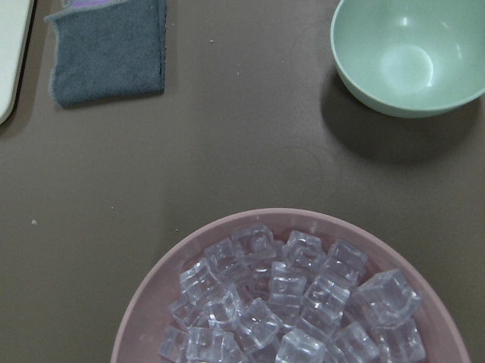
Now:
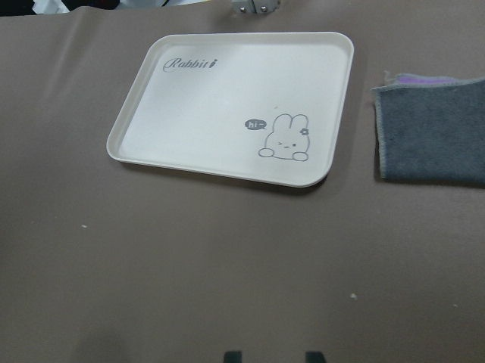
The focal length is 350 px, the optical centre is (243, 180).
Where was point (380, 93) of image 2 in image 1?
[56, 21]
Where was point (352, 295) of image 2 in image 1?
[33, 221]
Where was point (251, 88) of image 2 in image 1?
out of view
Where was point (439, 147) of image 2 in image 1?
[101, 66]
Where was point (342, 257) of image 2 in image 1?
[25, 189]
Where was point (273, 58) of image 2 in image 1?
out of view
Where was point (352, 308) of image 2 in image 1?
[31, 233]
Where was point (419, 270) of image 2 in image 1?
[86, 185]
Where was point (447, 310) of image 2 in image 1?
[106, 214]
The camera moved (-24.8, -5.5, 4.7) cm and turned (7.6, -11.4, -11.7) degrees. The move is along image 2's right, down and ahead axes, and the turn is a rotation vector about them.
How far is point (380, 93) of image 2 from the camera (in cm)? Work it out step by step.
In image 1: (56, 21)
Lens distortion: small
With the camera's turn undone = (56, 21) rotated by (-7.6, 11.4, 11.7) degrees = (171, 59)
Parallax in x = 171 - 380 = -209 px
Pixels from centre = 171 - 243 = -72 px
Depth = (focal length * move right - pixels from centre * move ahead) / parallax = (350 * (-24.8) - (-72) * 4.7) / (-209) = (-8680 - (-338.4)) / (-209) = -8341.6 / (-209) = 39.9 cm
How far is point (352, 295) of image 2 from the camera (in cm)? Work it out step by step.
In image 1: (33, 221)
Lens distortion: small
With the camera's turn undone = (33, 221) rotated by (-7.6, 11.4, 11.7) degrees = (108, 229)
Parallax in x = 108 - 352 = -244 px
Pixels from centre = 108 - 243 = -135 px
Depth = (focal length * move right - pixels from centre * move ahead) / parallax = (350 * (-24.8) - (-135) * 4.7) / (-244) = (-8680 - (-634.5)) / (-244) = -8045.5 / (-244) = 33.0 cm
